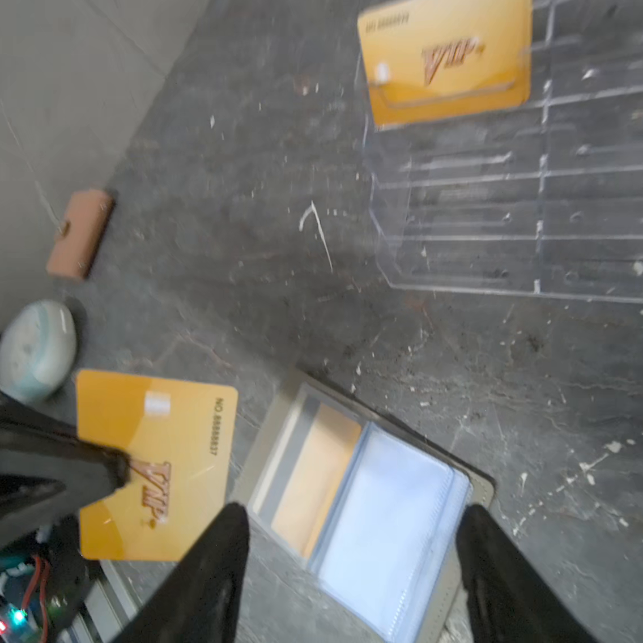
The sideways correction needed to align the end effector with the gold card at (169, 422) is 0.07 m to the left.
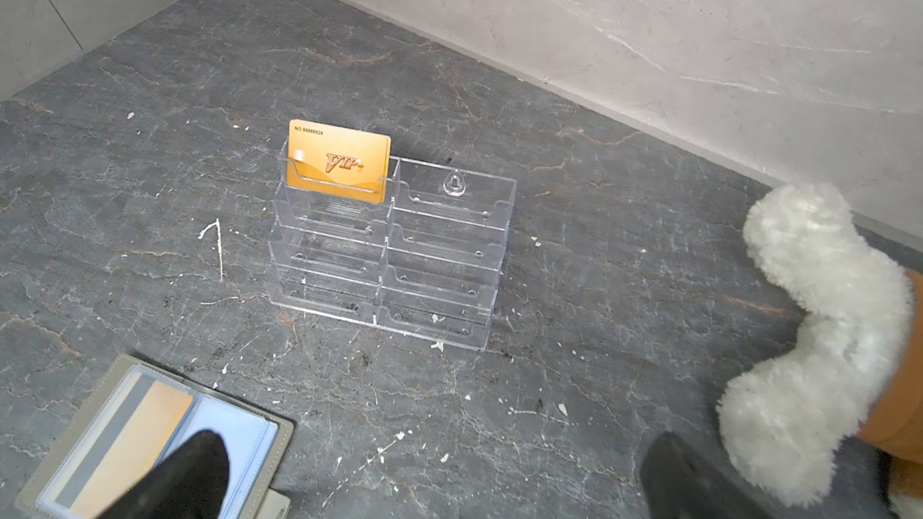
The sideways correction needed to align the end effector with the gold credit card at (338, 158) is 0.09 m to the left.
